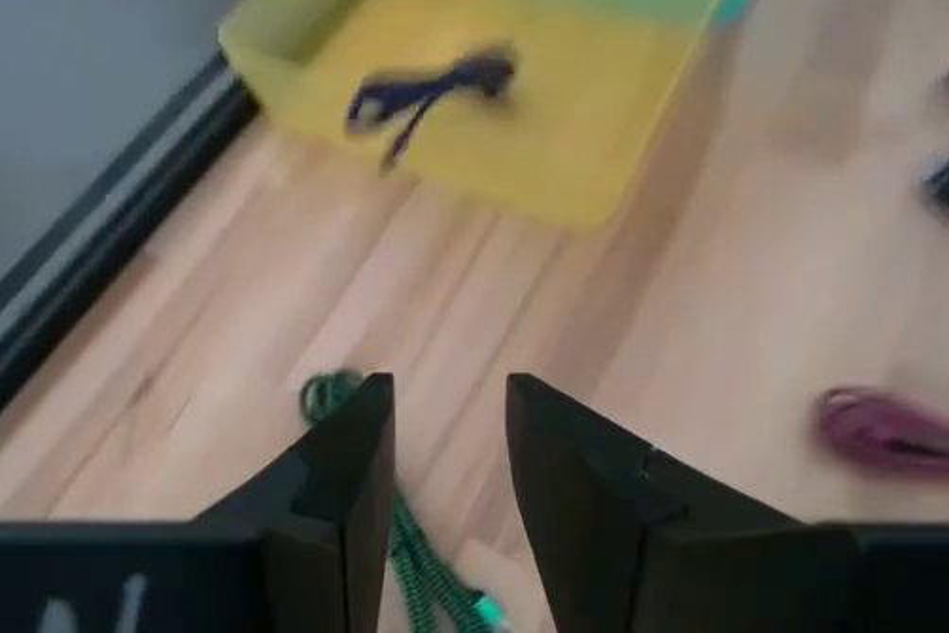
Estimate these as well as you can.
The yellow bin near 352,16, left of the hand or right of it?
left
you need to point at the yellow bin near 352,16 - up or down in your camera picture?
up
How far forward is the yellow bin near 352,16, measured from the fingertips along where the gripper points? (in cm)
39.5
